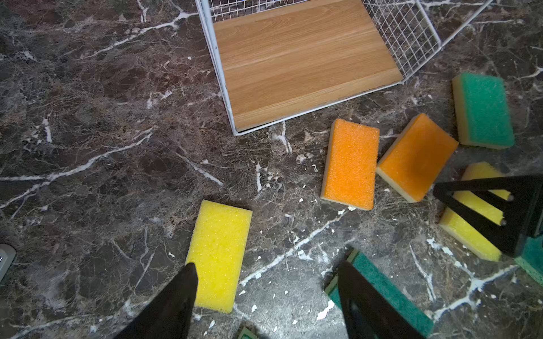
Query: If the gripper's shell got scuffed by the rectangular orange sponge at x=353, y=144, which side, left or right in the camera's view, would the scuff least likely be on?
Result: left
Query: Which direction, right or left, is a sideways-moving arm going if it passes over the rectangular orange sponge at x=353, y=144 before the yellow rectangular foam sponge at x=221, y=228?
Result: left
Query: If the yellow rectangular foam sponge at x=221, y=228 were removed, would the number of items to the right of the gripper, from the camera's view, go down?
Result: no
Query: If the picture loses rows of pixels from its bottom, does the yellow rectangular foam sponge at x=221, y=228 outlast the rectangular orange sponge at x=353, y=144?
Result: no
